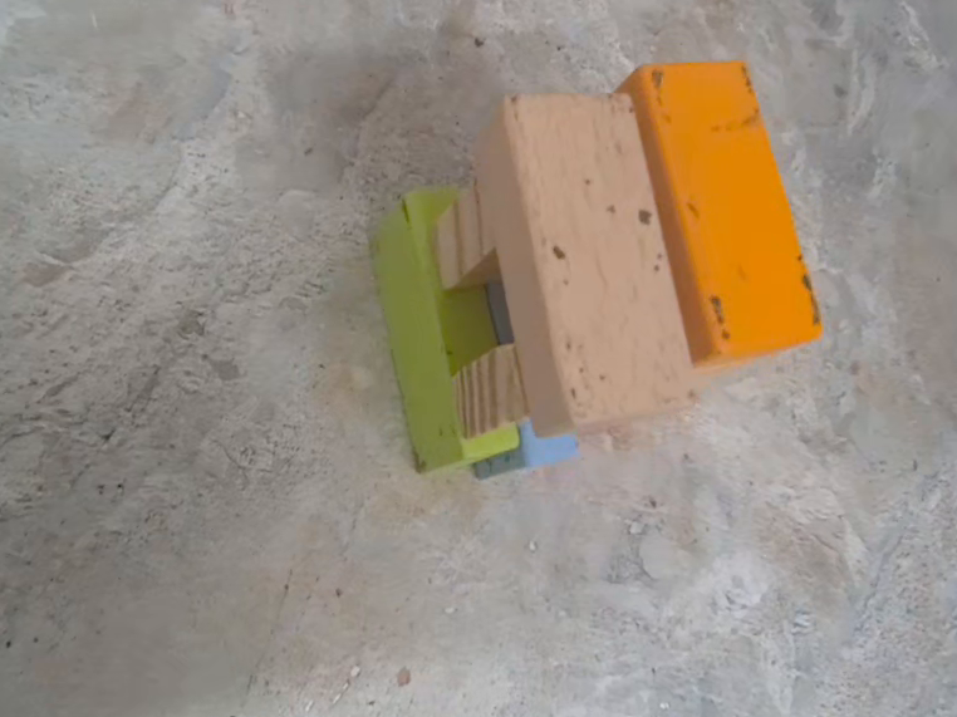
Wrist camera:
Q: Seen from the camera, does reaching the top tan plank @ (590, 259) from its left put the hand between the green plank @ (415, 334) and the top tan plank @ (590, 259)?
A. yes
B. no
A: A
Q: If the green plank @ (415, 334) were pushed toward the right edge of the photo, would it get horizontally farther from the orange plank @ (722, 202)?
A. yes
B. no
A: B
